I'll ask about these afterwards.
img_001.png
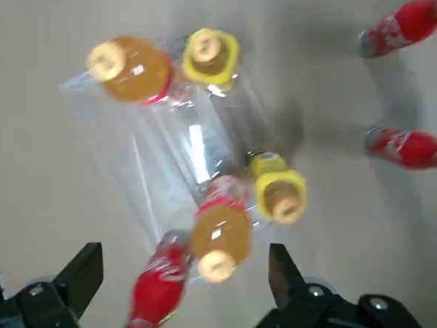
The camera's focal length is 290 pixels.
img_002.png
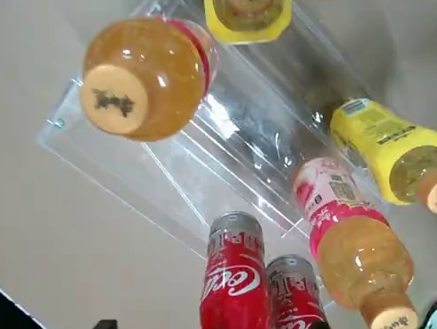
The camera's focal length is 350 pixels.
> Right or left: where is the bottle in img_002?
left
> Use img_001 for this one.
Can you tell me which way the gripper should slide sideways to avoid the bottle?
left
